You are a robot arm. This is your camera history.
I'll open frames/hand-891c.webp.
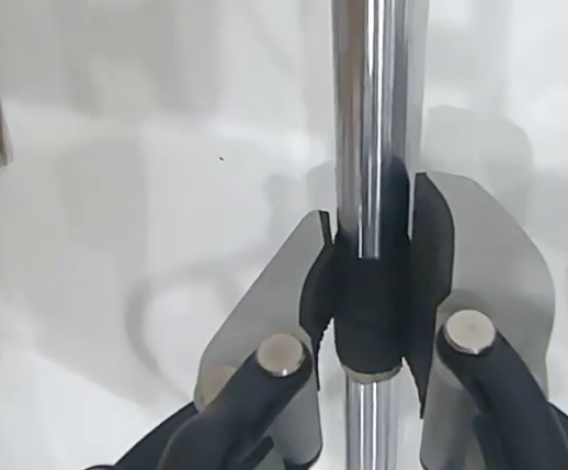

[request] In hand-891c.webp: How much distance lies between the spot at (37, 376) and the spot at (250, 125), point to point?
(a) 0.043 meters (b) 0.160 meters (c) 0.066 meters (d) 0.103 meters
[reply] b
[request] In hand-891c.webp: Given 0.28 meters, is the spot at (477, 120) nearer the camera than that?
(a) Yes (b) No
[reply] a
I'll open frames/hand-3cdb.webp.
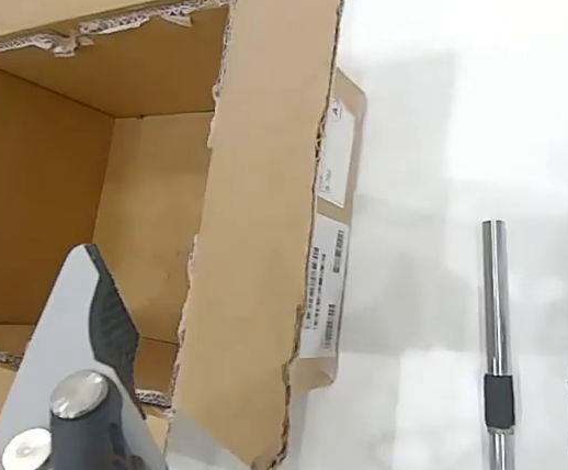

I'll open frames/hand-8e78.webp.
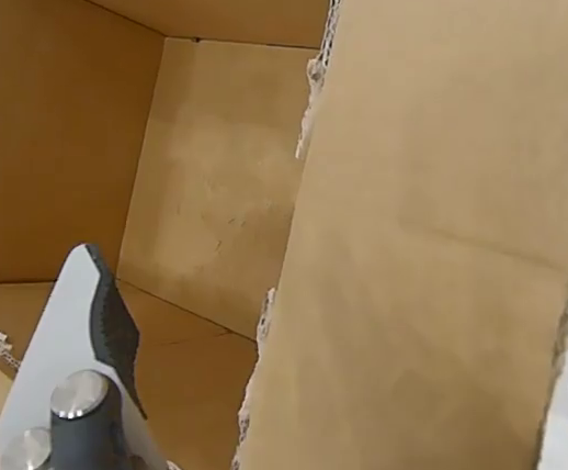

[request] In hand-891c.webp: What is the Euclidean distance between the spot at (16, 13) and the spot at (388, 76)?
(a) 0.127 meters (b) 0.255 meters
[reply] a
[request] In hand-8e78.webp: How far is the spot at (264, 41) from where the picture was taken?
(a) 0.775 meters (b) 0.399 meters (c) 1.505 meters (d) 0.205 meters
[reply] b
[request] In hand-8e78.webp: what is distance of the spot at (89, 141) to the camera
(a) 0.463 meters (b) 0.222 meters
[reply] a
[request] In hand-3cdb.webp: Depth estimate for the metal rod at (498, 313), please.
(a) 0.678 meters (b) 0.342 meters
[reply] b
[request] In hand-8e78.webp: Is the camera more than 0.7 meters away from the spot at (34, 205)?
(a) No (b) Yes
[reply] a
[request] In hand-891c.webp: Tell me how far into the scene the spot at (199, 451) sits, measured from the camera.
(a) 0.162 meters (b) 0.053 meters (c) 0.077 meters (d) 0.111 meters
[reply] c
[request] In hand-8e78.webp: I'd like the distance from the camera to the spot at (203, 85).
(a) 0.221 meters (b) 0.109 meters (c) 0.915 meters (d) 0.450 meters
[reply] d
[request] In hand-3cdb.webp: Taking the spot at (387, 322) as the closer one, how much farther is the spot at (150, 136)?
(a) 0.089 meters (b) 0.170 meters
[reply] b
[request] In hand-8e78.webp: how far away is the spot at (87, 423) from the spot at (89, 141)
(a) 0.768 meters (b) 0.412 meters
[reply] b
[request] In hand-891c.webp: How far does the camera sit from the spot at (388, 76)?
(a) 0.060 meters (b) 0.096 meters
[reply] b
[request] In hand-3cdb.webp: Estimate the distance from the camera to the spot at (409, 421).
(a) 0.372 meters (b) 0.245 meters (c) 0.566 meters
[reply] a
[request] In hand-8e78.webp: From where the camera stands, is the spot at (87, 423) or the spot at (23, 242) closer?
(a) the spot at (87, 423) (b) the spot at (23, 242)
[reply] a
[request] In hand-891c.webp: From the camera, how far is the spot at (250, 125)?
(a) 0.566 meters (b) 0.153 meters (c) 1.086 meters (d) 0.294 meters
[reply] b
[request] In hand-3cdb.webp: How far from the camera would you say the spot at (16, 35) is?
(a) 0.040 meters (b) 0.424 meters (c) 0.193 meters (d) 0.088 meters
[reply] b
